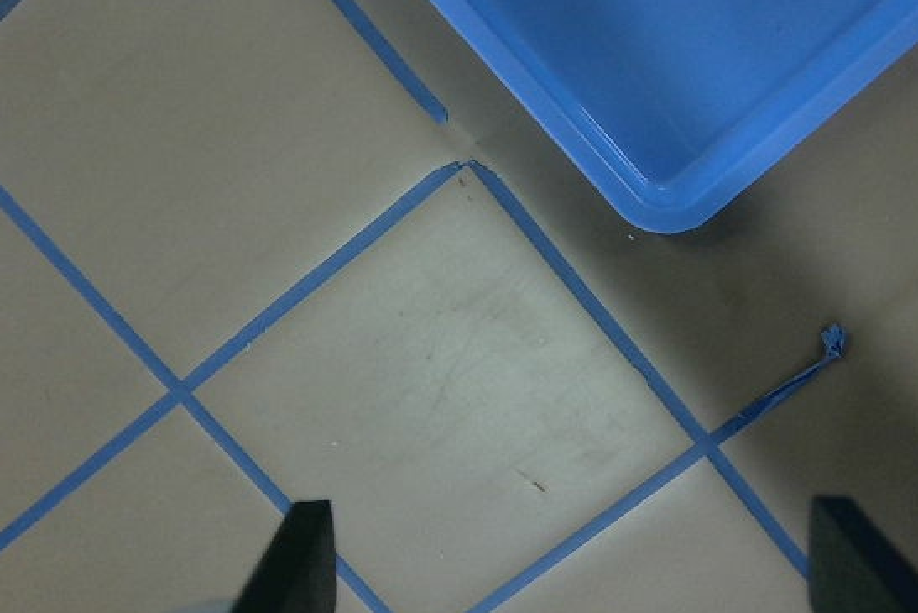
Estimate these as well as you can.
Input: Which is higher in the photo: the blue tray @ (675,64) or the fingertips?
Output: The blue tray @ (675,64).
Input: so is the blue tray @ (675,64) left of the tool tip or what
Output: No.
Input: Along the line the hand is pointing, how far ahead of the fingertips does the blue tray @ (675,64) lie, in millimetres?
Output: 308 millimetres forward.
